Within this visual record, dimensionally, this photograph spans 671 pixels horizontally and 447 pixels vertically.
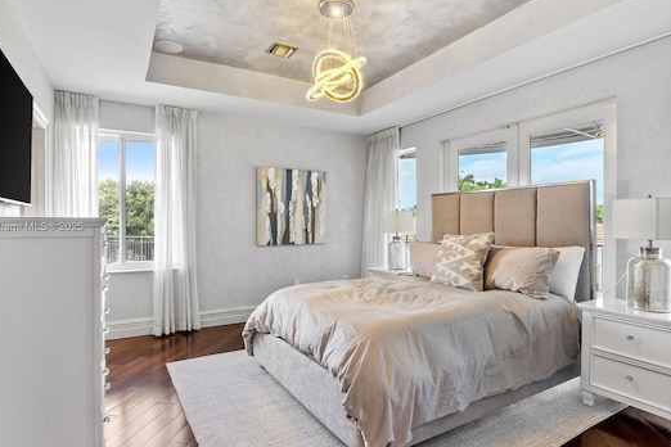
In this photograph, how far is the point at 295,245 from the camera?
543 centimetres

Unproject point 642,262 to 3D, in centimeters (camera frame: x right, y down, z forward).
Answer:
(198, 25, 259)

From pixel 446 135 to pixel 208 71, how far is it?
2.72m

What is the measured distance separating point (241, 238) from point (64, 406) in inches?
132

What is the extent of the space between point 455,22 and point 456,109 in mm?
1401

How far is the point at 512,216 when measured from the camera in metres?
3.73

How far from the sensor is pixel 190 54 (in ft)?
12.6

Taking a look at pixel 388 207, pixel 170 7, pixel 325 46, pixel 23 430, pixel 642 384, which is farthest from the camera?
pixel 388 207

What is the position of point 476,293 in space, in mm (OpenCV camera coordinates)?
(1040, 519, 2944)

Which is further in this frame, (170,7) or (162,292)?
(162,292)

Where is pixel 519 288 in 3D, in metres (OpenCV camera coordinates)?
(1.37, 0.48, 2.96)

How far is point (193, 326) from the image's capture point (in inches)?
179

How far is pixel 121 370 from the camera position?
10.9ft

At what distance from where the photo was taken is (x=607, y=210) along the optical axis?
3226 mm

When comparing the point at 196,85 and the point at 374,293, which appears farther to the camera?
the point at 196,85

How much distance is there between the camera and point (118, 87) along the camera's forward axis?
389 cm

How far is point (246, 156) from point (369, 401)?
12.5 ft

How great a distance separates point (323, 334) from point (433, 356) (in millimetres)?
640

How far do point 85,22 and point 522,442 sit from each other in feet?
12.4

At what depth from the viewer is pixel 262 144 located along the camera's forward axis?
203 inches

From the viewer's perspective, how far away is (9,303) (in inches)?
64.8

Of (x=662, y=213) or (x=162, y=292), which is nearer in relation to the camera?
(x=662, y=213)

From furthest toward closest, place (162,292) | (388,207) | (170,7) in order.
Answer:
(388,207) > (162,292) > (170,7)
